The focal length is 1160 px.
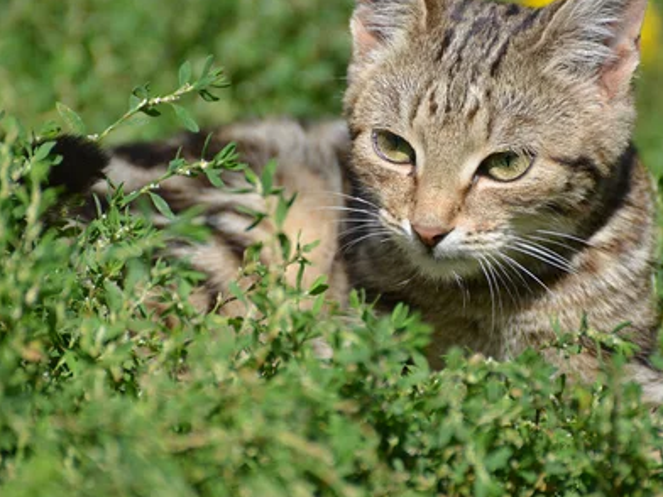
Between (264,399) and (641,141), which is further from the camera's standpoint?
(641,141)

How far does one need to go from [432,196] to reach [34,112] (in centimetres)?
202

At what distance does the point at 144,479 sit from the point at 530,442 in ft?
2.97

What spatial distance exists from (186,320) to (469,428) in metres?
0.70

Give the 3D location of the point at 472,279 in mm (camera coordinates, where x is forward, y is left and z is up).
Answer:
(3517, -429, -95)

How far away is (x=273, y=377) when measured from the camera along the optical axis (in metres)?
2.58

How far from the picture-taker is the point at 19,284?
7.91 ft

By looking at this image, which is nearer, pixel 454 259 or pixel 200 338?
pixel 200 338

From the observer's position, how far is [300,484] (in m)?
2.13

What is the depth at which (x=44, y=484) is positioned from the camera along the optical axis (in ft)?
6.84

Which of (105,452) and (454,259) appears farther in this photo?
(454,259)

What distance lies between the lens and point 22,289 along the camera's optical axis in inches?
94.5

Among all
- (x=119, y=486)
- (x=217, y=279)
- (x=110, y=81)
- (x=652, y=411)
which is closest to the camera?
(x=119, y=486)

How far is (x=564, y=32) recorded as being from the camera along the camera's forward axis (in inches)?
133

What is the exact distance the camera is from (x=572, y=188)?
11.0 feet

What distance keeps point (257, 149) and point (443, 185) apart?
978 millimetres

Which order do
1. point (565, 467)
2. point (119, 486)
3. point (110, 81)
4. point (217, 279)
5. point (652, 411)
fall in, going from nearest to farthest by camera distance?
point (119, 486), point (565, 467), point (652, 411), point (217, 279), point (110, 81)

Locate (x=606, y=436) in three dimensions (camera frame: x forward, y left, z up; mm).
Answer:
(2467, -585, -401)

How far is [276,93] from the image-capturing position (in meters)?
5.21

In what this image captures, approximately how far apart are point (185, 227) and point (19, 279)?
1.19ft

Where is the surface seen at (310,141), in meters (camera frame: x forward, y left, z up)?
(4.25, 0.08, 0.39)

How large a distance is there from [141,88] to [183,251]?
813mm

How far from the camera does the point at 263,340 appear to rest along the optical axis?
9.14 feet
